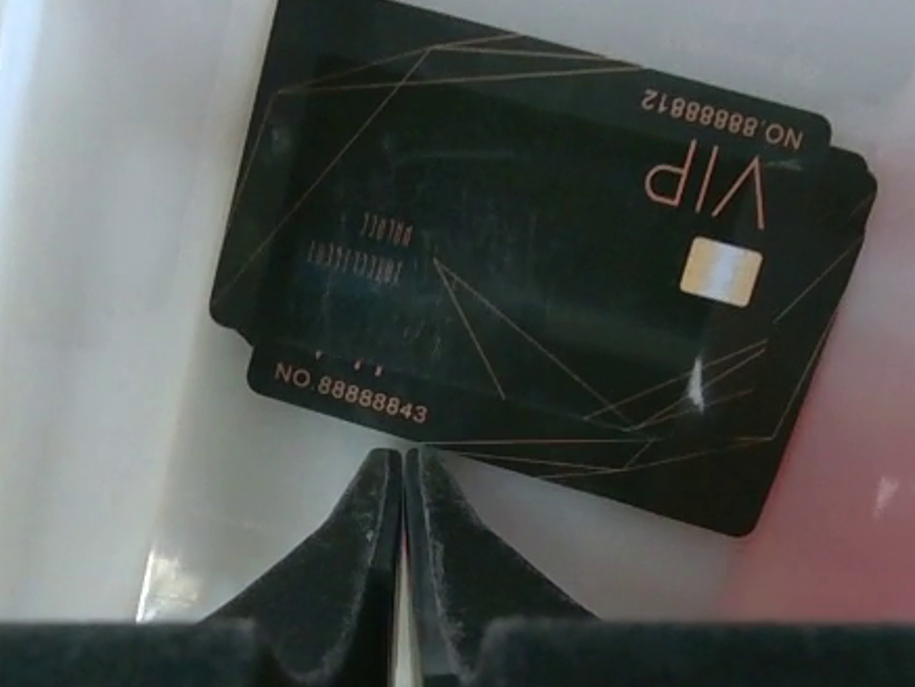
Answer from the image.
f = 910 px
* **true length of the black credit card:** 9.9 centimeters
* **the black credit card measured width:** 6.7 centimeters
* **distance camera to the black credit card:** 14.6 centimeters
